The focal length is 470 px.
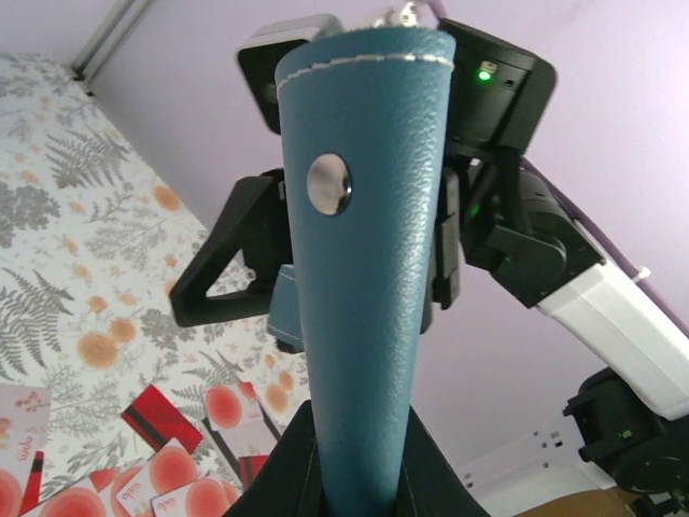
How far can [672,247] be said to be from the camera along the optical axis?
2.170 ft

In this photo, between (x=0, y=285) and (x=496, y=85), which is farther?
(x=0, y=285)

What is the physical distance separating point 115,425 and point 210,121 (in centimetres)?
48.1

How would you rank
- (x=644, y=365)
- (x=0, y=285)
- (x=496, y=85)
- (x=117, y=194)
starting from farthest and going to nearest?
(x=117, y=194) → (x=0, y=285) → (x=644, y=365) → (x=496, y=85)

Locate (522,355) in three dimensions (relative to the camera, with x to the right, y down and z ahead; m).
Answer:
(0.297, 0.162, 0.773)

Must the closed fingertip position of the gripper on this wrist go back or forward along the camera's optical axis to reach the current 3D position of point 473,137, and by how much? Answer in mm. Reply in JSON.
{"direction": "forward", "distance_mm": 160}

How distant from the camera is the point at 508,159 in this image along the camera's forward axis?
264 mm

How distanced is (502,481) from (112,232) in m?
0.537

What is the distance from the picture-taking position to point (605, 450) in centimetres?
39.5

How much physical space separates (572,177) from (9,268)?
700 mm

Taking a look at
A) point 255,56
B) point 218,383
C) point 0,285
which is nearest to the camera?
point 255,56

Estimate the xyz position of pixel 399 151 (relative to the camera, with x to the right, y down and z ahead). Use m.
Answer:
(0.006, -0.011, 0.047)

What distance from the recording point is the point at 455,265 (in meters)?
0.213

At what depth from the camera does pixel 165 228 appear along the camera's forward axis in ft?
2.205

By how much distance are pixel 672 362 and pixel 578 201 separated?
378mm

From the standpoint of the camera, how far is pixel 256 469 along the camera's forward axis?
0.559 meters

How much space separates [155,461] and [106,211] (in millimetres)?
321

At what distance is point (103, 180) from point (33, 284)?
0.671 ft

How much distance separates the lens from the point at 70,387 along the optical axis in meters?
0.447

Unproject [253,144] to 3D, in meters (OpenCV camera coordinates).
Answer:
(-0.145, -0.182, 0.746)

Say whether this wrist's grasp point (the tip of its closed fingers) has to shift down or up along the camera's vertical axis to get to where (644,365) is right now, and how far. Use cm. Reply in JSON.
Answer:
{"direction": "down", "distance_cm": 4.6}

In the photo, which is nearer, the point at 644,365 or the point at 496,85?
the point at 496,85

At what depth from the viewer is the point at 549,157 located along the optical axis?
656 mm

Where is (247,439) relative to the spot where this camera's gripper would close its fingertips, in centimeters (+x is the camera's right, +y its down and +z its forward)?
(-12.2, 18.9, 47.7)

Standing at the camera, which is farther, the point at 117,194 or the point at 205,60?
the point at 205,60

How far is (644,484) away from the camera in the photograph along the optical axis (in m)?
0.393

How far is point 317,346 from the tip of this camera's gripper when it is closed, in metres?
0.045
